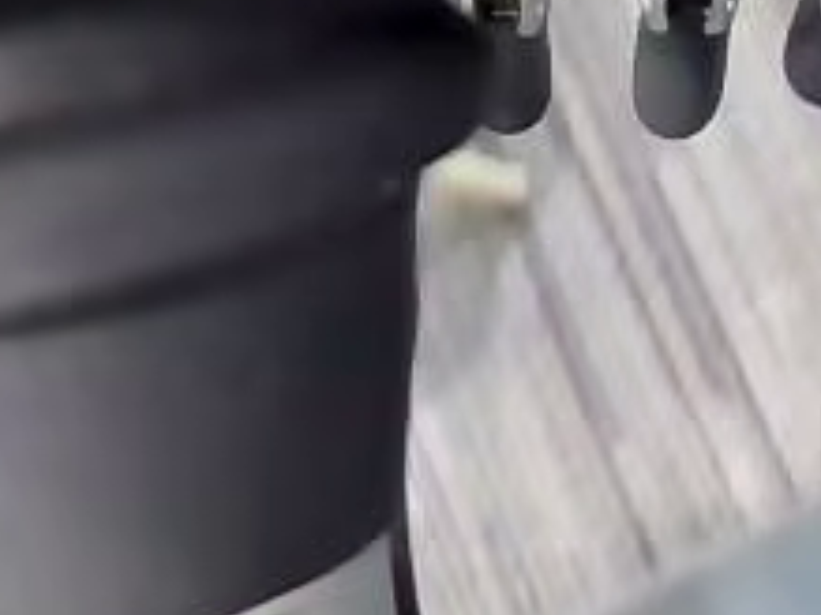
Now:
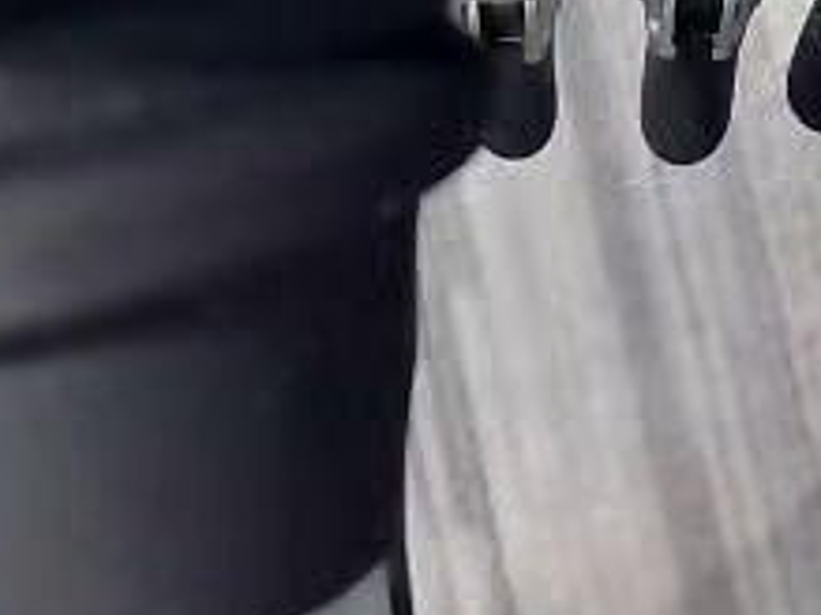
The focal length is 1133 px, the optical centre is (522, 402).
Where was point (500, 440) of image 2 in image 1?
[744, 297]
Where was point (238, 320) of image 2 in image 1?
on the gripper
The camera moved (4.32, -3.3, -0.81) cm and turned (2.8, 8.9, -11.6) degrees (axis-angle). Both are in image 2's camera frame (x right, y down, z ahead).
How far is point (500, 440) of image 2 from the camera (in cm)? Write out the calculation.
Same point in image 1: (744, 297)
Lens distortion: small
Without the rotation = (744, 297) rotated by (-2.8, -8.9, 11.6) degrees = (577, 382)
Parallax in x = 577 - 500 = 77 px
Pixels from centre = 577 - 522 = 55 px
Depth = (focal length × move right - pixels from centre × move ahead) / parallax = (1133 × 4.32 - 55 × (-0.81)) / 77 = (4894.56 - (-44.55)) / 77 = 4939.11 / 77 = 64.1 cm
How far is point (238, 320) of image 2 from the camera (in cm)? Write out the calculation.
Same point in image 1: it moves with the camera, so can't triangulate
Depth by eye ≈ 5.2 cm
